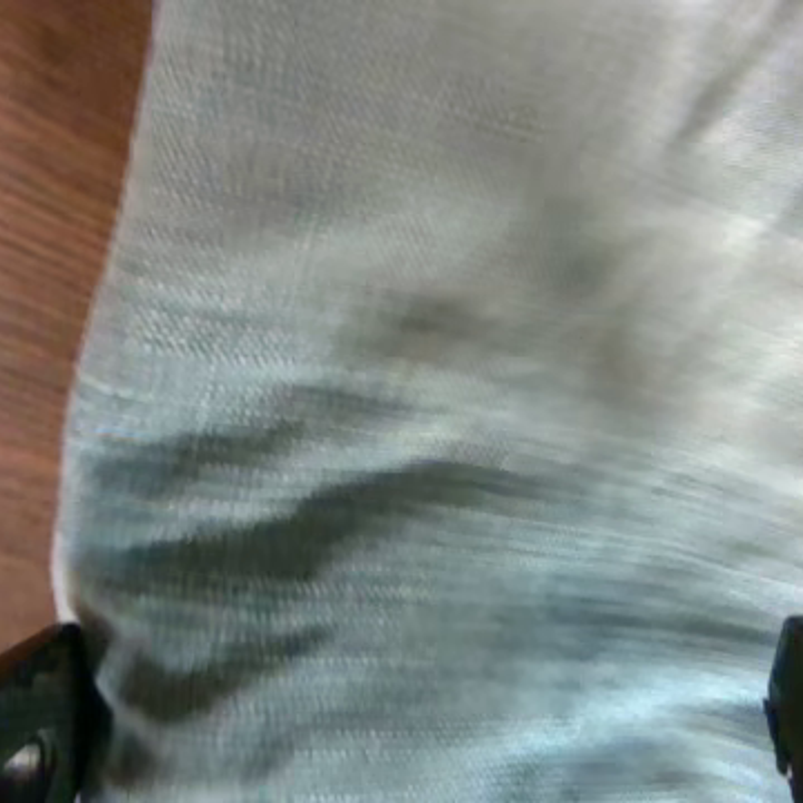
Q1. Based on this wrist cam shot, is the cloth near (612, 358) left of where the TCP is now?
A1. Nope

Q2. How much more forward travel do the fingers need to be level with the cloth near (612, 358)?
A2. 46 millimeters more.

